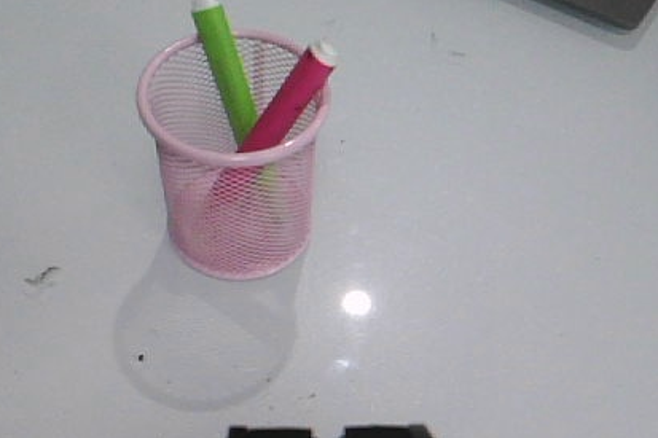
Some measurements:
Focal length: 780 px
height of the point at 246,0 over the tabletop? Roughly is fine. The point at 246,0 is 0 inches above the tabletop.
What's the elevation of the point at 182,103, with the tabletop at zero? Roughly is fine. Measured up from the tabletop, the point at 182,103 is at 3 inches.
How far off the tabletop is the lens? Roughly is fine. The camera is 14 inches above the tabletop.
